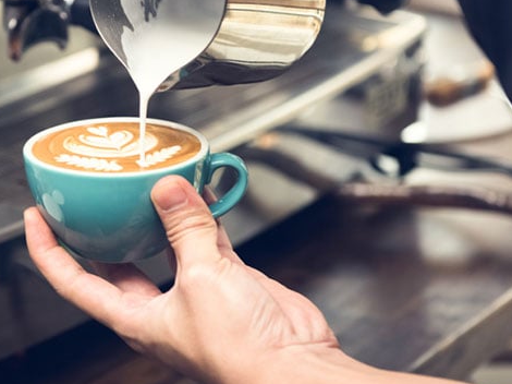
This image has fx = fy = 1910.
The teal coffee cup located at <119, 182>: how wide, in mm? about 79 millimeters
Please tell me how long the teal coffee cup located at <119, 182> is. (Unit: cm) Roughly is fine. about 12 centimeters
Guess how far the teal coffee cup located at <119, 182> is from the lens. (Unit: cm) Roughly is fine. about 103 centimeters
